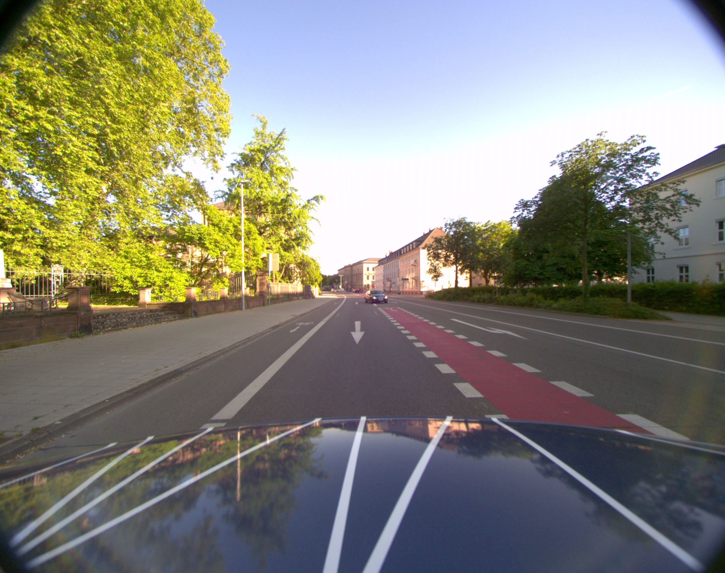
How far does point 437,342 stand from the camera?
748 centimetres

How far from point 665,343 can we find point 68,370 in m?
14.6

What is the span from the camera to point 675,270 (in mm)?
27704

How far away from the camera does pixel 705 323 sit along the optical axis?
38.0 feet

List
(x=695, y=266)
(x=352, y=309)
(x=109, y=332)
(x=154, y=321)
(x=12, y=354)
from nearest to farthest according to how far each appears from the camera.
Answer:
(x=12, y=354) < (x=109, y=332) < (x=154, y=321) < (x=352, y=309) < (x=695, y=266)

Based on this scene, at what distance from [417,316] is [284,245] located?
21563 mm

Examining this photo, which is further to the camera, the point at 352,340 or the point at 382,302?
the point at 382,302

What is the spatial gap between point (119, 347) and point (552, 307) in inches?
884

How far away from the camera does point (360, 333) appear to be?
922cm

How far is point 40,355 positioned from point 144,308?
684 centimetres

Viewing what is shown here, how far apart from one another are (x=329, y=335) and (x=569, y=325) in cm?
999

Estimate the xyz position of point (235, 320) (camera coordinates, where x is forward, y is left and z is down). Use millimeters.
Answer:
(12612, 6384, 1545)

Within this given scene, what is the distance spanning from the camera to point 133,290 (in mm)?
14370

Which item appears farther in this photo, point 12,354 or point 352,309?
point 352,309

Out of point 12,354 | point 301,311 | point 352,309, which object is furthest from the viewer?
point 352,309

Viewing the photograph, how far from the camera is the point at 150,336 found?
27.7 ft

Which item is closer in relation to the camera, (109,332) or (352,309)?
(109,332)

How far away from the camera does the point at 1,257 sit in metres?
10.4

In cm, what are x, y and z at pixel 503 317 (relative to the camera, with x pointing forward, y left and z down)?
(1337, -733, 149)

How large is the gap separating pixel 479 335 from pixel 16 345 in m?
12.5

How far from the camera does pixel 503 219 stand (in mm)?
44081

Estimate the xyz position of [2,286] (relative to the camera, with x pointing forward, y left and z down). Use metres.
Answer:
(10.33, 14.66, -0.14)

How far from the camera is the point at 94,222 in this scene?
2296 centimetres
